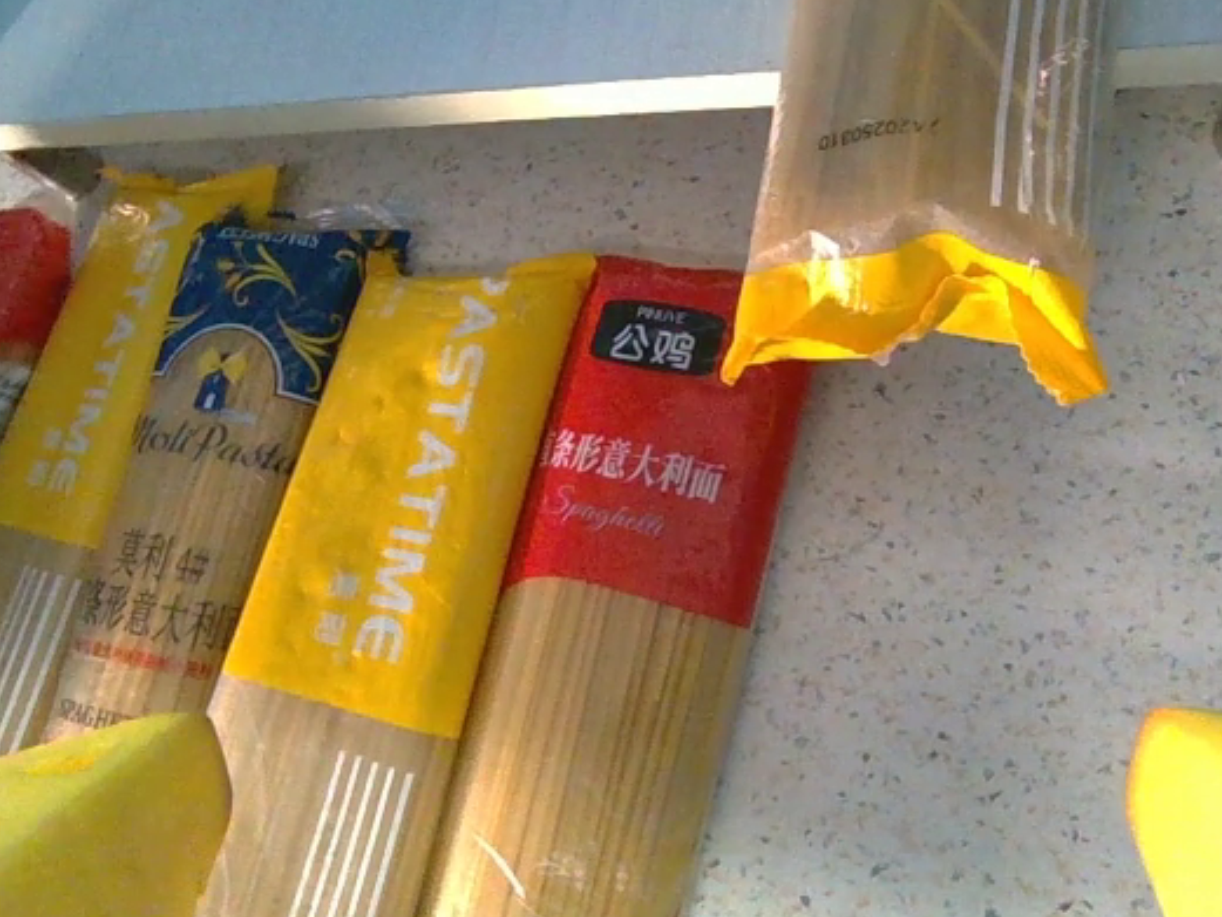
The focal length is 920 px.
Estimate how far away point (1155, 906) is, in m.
0.222
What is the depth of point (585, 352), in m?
0.282
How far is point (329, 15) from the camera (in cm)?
30.6
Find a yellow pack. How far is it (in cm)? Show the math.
Pixel: (59, 465)
Endpoints: (47, 535), (196, 183)
Apparent size = √((196 − 47)² + (535 − 183)²) = 382 px
Actual size ≈ 14.2 cm
Depth = focal length × actual size ÷ apparent size = 920 × 14.2 ÷ 382 = 34.2 cm
